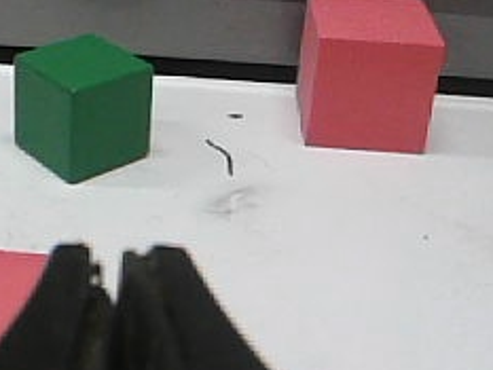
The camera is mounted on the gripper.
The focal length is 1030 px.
Suppose the red cube at column 371, row 62 and the green cube at column 83, row 89 switched positions. On which side of the red cube at column 371, row 62 would the green cube at column 83, row 89 then be, left or right? Answer: Right
Which side edge, left or right, would the red cube at column 371, row 62 leave the frame through if it took the longest horizontal path out? Answer: Left
